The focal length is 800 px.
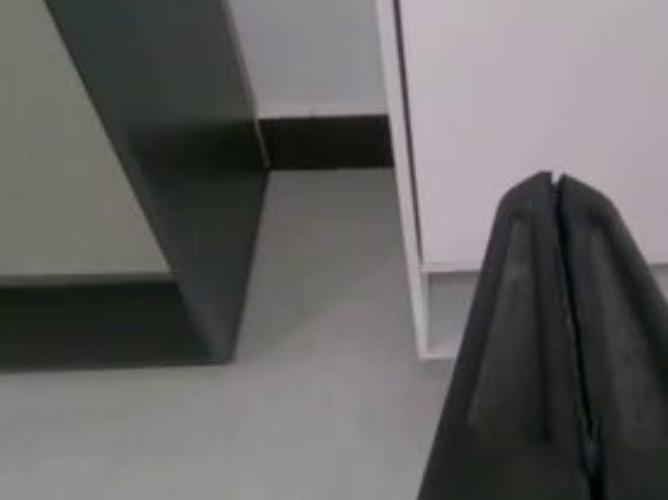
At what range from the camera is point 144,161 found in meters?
0.65

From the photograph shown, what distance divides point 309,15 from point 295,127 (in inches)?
6.04

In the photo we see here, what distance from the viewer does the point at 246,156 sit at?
0.92m

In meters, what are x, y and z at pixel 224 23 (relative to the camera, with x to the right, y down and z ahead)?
(-0.110, -0.238, 0.863)

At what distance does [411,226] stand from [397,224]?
26.7 centimetres

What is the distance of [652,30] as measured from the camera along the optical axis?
510 millimetres

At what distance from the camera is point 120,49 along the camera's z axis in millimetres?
607

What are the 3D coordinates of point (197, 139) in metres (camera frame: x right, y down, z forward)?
(-0.121, -0.102, 0.768)

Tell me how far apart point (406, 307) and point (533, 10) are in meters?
0.42

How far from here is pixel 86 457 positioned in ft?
2.68

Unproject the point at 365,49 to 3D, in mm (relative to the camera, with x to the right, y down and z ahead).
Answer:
(37, -225, 897)

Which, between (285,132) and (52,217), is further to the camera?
(285,132)

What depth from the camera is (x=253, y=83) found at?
37.61 inches

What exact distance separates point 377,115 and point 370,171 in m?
0.07

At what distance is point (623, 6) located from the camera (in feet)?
1.63

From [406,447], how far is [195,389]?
22.4 cm

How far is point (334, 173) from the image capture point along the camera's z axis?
1.00 m

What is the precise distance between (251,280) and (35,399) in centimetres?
23.9

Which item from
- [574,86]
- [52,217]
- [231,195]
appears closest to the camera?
[574,86]

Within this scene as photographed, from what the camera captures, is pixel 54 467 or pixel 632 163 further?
pixel 54 467

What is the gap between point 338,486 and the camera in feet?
2.49

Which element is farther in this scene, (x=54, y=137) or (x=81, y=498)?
(x=81, y=498)

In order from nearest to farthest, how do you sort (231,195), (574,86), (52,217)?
(574,86) < (52,217) < (231,195)
